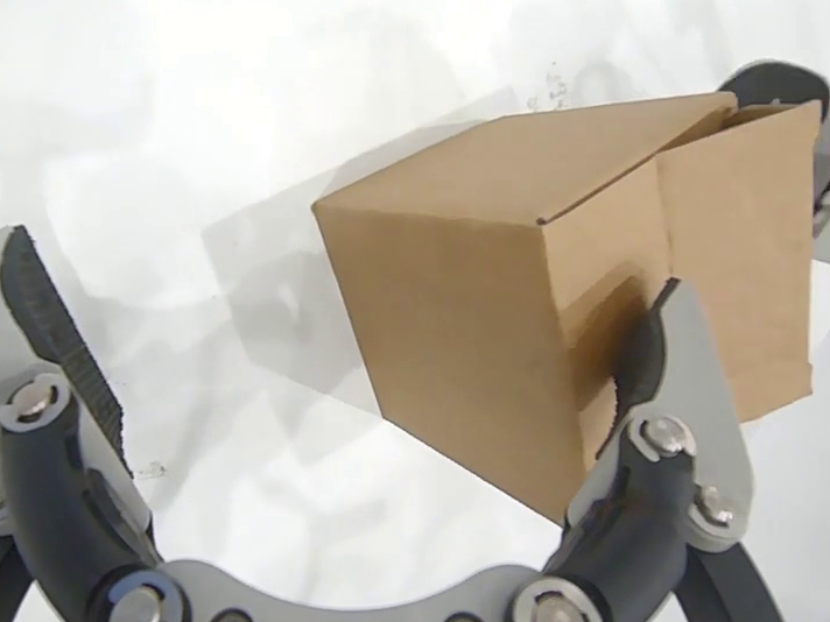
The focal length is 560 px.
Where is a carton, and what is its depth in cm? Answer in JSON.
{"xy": [503, 322], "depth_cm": 11.6}
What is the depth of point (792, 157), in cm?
11.9
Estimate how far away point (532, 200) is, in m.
0.109
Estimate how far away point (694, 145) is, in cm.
11.4
